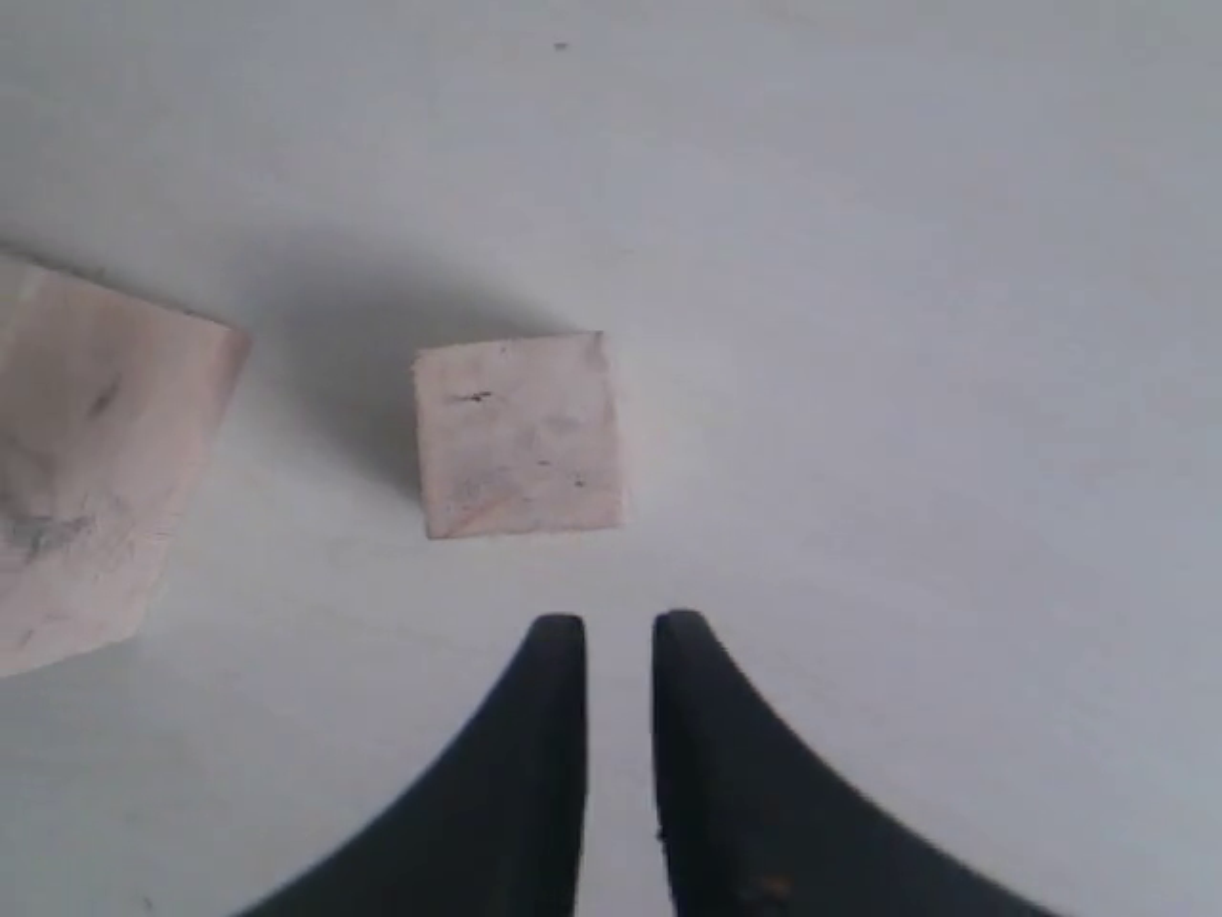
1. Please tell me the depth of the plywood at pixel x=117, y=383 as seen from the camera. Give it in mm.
184
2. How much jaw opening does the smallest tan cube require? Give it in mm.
39
